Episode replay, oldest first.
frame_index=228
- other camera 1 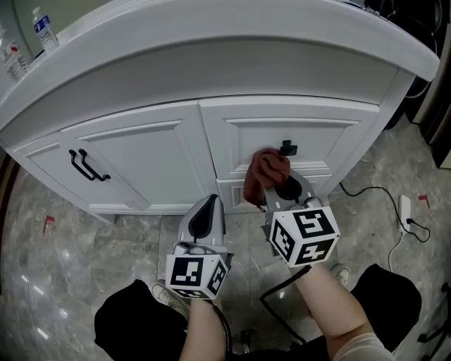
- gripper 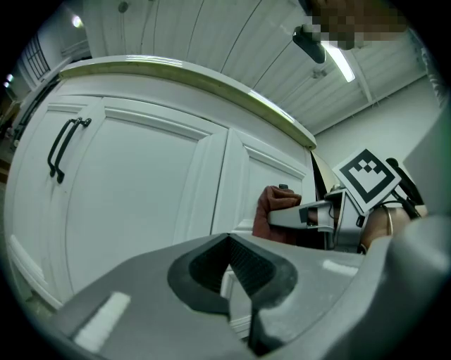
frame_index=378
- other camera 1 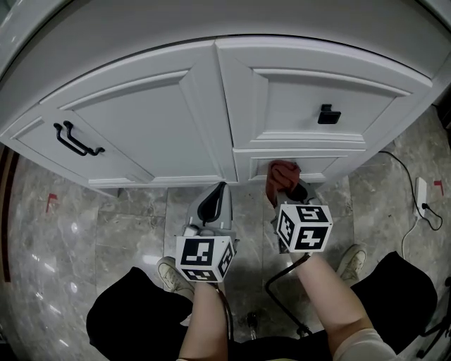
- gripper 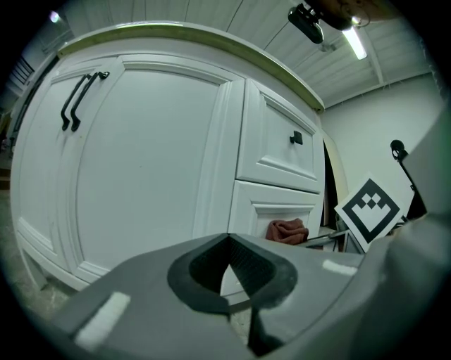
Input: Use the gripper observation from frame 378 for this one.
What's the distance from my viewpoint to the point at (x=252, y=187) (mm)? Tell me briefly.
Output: Approximately 166 millimetres.
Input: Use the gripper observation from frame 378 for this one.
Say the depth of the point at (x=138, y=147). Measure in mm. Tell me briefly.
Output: Around 115 millimetres.
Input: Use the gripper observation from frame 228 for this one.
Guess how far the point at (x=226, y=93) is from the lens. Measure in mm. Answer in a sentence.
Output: Its depth is about 216 millimetres.
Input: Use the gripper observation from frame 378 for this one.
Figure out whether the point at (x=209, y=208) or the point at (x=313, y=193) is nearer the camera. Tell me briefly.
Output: Going with the point at (x=209, y=208).
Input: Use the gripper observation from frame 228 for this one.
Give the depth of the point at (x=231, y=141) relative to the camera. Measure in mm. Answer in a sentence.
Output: It's 198 millimetres away.
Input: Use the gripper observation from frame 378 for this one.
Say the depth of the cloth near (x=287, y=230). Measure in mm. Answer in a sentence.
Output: It's 154 millimetres away.
